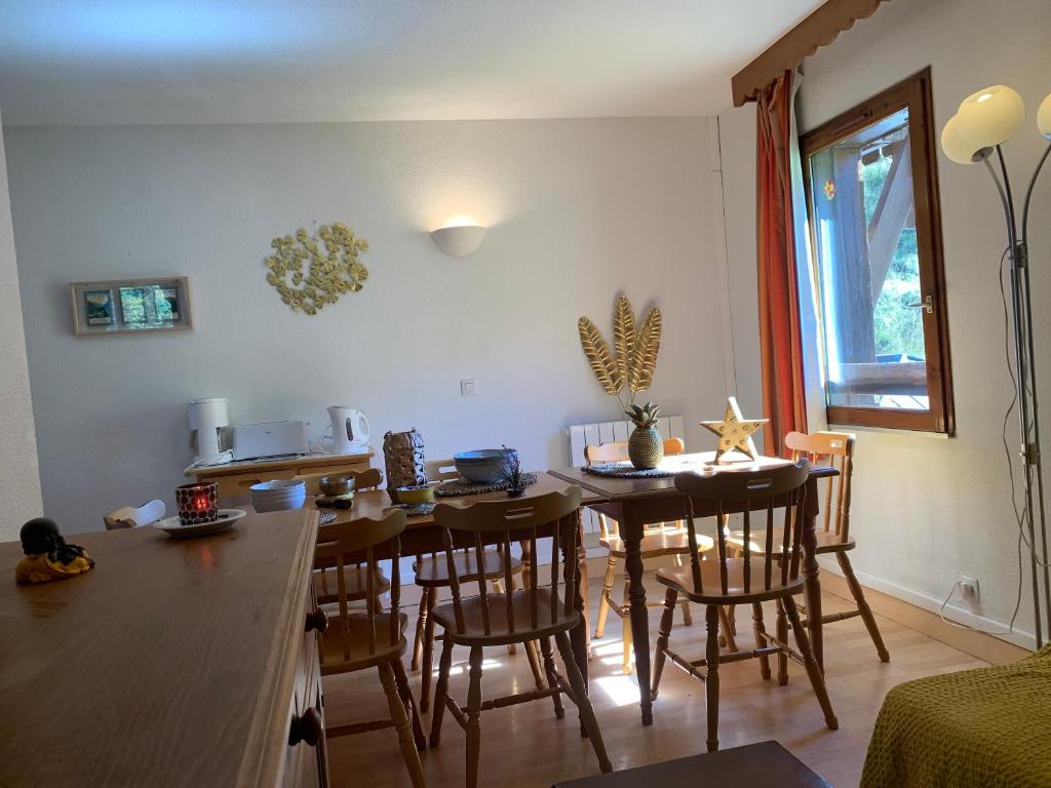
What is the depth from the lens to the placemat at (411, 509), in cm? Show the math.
Opposite edges: (382, 511), (434, 509)
Actual size across the line of sight ~ 16.0 cm
Apparent size = sqrt((434 - 382)**2 + (511 - 509)**2) = 52 px
Focal length ~ 820 px
Distance = focal length * actual size / apparent size = 820 * 16.0 / 52 = 252.3 cm
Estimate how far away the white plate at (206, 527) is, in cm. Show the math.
Opposite edges: (156, 528), (246, 514)
Actual size across the line of sight ~ 14.5 cm
Apparent size = sqrt((246 - 156)**2 + (528 - 514)**2) = 91 px
Distance = focal length * actual size / apparent size = 820 * 14.5 / 91 = 130.7 cm
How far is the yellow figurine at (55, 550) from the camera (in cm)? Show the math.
Opposite edges: (17, 564), (94, 564)
Actual size across the line of sight ~ 10.0 cm
Apparent size = 94 - 17 = 77 px
Distance = focal length * actual size / apparent size = 820 * 10.0 / 77 = 106.5 cm
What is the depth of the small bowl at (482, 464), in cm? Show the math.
Opposite edges: (455, 469), (519, 464)
Actual size across the line of sight ~ 21.9 cm
Apparent size = sqrt((519 - 455)**2 + (469 - 464)**2) = 64 px
Distance = focal length * actual size / apparent size = 820 * 21.9 / 64 = 280.6 cm
